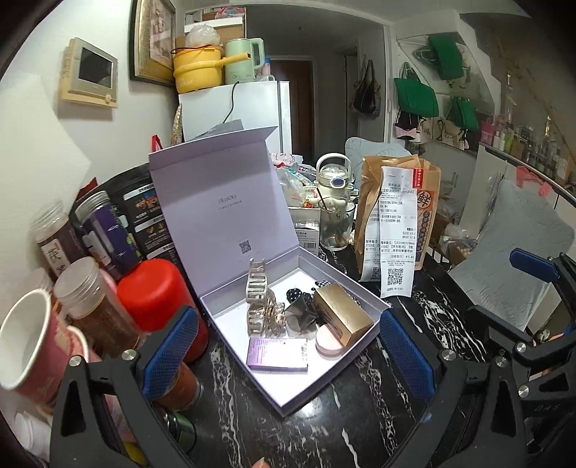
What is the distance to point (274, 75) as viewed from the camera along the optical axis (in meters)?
2.94

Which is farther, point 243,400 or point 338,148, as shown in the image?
point 338,148

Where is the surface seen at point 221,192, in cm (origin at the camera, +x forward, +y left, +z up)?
(35.7, 11.1, 8.8)

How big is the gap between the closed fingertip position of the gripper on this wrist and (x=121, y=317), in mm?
181

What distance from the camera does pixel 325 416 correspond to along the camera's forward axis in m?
0.23

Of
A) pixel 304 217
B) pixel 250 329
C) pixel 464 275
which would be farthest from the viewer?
pixel 464 275

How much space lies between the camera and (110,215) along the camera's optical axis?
22.9cm

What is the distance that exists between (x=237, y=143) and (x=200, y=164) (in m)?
0.07

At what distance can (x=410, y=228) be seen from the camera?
1.209 ft

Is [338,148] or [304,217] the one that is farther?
[338,148]

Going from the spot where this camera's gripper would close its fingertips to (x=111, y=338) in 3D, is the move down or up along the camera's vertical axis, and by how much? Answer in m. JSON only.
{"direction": "down", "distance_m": 0.062}

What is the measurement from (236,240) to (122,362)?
1.061ft

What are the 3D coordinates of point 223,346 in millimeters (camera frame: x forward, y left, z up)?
(328, 105, -170)

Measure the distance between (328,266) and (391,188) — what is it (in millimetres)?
189

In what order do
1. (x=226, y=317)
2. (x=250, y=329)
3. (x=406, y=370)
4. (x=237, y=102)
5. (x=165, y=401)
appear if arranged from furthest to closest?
(x=237, y=102) → (x=226, y=317) → (x=250, y=329) → (x=165, y=401) → (x=406, y=370)

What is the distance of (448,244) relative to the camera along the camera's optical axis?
1377mm

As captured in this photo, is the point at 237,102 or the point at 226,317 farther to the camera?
the point at 237,102

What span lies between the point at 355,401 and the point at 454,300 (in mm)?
309

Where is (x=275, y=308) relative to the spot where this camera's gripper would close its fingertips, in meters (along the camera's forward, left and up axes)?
(0.221, 0.018, -0.071)

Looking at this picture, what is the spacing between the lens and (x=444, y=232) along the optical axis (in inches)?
56.89

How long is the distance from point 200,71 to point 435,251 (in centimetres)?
182.5

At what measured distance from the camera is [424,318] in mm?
343

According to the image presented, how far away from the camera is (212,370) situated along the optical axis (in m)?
0.29

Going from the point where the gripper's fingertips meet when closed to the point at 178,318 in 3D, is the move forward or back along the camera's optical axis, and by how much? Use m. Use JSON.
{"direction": "back", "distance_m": 0.037}

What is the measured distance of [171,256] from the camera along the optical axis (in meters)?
0.33

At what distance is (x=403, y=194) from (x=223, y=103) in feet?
2.79

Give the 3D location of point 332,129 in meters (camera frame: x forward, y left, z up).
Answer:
(3.160, -0.733, 1.827)
